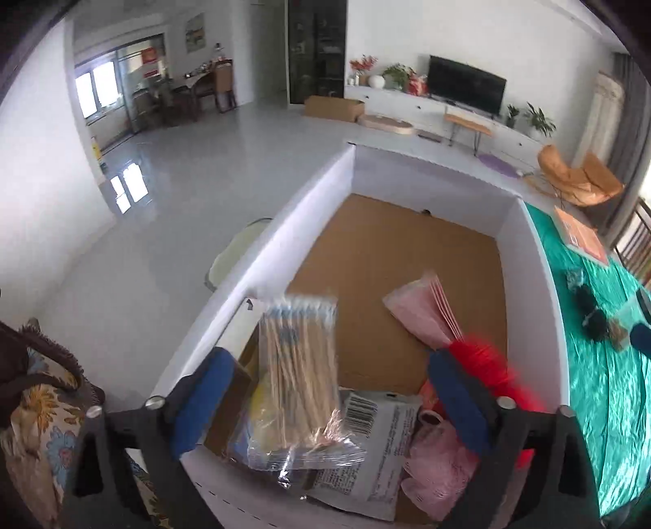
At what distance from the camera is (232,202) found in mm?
1403

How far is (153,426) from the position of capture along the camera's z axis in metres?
0.050

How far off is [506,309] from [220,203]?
1.530 metres

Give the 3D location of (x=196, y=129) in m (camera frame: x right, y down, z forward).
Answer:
(-1.735, -1.960, 2.508)

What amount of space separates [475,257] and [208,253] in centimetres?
115.3

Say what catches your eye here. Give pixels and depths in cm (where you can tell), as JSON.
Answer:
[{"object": "loose cotton-swab packet", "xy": [299, 366]}, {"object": "white box", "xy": [529, 261], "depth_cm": 23.7}]

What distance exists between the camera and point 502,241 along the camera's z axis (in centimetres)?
34.0

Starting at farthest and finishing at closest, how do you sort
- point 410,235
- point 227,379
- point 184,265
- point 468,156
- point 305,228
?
point 468,156 > point 184,265 > point 410,235 > point 305,228 > point 227,379

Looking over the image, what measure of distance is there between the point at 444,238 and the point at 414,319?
17.0 centimetres

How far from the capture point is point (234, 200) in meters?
1.416

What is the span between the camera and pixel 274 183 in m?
1.525

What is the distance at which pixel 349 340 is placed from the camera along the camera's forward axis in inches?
9.91

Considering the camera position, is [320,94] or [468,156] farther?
[320,94]

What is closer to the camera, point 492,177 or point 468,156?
point 492,177

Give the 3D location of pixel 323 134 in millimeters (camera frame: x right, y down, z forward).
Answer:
(-58, -1368, 2085)

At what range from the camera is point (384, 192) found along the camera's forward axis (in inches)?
15.97

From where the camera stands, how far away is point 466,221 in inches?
14.86

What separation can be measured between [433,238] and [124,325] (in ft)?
4.143
